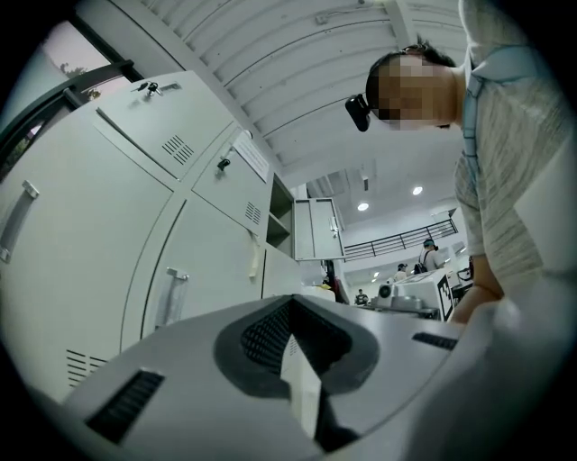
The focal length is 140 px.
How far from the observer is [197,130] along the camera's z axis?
0.951ft

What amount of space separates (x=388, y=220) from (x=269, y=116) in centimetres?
645.6

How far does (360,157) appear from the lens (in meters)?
1.371

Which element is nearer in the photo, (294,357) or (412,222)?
(294,357)

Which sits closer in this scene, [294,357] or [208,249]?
[208,249]

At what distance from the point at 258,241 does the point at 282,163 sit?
63.70 inches

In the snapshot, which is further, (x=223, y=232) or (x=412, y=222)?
(x=412, y=222)

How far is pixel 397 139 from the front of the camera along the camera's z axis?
115.5 centimetres

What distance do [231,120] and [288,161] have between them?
4.536 ft

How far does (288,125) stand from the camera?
130.3cm

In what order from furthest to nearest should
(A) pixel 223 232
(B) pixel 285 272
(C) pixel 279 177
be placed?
1. (C) pixel 279 177
2. (B) pixel 285 272
3. (A) pixel 223 232

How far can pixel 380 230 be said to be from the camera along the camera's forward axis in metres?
5.470

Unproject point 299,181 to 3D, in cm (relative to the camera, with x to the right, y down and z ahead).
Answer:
(14.0, -64.5, 169.8)

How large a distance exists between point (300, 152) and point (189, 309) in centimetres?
183.3

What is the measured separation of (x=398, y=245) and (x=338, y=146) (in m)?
5.688

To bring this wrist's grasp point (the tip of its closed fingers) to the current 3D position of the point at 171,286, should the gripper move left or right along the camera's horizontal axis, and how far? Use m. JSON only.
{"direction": "left", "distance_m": 0.205}

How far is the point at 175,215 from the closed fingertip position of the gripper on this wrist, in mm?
266

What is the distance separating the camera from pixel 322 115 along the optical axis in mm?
1189

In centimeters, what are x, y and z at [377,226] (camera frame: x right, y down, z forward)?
(407.1, -21.5, 563.6)

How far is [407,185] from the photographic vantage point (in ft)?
13.610

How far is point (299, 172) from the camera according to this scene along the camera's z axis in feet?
5.214

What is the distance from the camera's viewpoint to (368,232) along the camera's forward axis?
5.746 m

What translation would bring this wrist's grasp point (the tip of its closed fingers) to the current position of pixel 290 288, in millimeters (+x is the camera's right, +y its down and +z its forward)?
(0, 183, 422)

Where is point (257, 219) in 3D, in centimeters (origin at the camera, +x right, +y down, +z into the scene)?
(-10.9, -4.1, 46.1)

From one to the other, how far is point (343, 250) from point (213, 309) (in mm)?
596

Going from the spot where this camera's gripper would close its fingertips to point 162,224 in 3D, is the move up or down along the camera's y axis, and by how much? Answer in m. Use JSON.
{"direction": "up", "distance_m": 0.065}

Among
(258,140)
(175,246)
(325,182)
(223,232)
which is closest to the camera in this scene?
(175,246)
